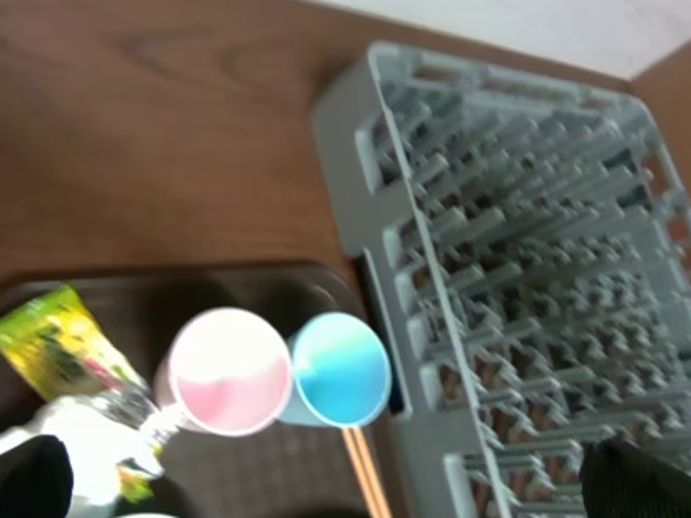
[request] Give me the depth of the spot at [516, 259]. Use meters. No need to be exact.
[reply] 0.62 m from the camera.
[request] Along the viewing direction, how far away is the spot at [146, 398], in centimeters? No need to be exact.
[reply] 37 cm or so.
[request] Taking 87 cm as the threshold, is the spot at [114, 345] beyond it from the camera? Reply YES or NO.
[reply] NO.
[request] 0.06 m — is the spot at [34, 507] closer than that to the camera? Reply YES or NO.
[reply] NO.
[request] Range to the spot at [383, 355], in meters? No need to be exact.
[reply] Maybe 0.39 m.
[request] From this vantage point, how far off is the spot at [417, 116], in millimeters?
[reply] About 583 mm.
